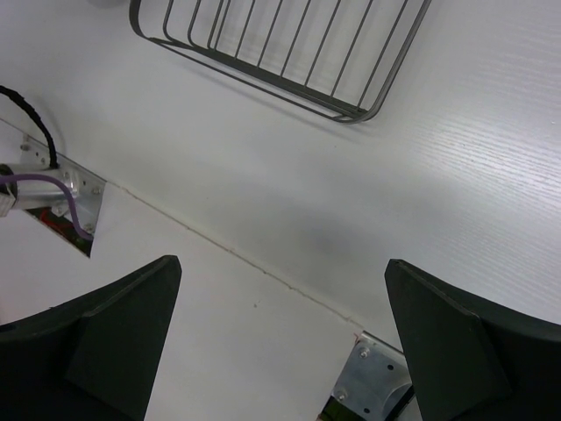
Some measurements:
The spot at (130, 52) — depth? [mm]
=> ~462 millimeters.
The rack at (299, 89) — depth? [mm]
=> ~362 millimeters.
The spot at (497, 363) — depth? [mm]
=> ~71 millimeters.
